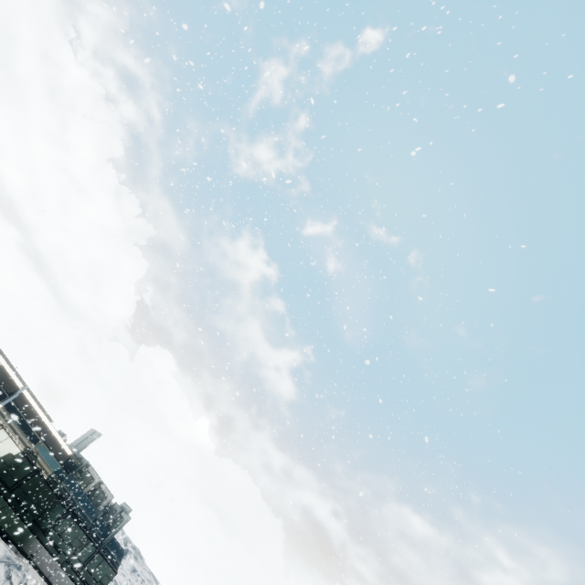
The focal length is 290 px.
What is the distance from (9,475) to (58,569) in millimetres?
6941

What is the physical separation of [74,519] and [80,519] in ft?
2.25

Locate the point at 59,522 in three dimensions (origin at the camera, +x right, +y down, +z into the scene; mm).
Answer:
(-15123, 14945, 19016)

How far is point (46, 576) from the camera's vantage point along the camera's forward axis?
1817 centimetres

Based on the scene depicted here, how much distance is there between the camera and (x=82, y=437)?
27281 millimetres

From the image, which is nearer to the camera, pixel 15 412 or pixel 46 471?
pixel 46 471

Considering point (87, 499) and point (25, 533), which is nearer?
point (25, 533)

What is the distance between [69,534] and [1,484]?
17.9 feet

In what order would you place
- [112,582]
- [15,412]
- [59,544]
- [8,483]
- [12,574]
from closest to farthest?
[12,574] < [8,483] < [59,544] < [15,412] < [112,582]

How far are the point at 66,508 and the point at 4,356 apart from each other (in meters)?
12.7

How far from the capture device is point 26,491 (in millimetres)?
18188

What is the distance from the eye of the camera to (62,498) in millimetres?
19516

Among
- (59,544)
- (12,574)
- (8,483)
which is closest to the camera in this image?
(12,574)

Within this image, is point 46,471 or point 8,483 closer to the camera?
point 8,483

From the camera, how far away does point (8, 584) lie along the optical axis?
1452 cm

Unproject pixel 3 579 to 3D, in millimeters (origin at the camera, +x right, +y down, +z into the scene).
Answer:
(-14187, 14097, 14344)

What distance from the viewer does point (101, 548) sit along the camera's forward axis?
20.5 metres

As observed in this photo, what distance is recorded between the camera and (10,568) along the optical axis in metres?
15.4

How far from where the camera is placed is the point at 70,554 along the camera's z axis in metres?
19.1

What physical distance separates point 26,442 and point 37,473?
6.85 feet

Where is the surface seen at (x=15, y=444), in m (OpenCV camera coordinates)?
(-17.18, 9.46, 18.17)

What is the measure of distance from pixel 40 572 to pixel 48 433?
802 cm

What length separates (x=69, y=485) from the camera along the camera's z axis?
19.6 meters
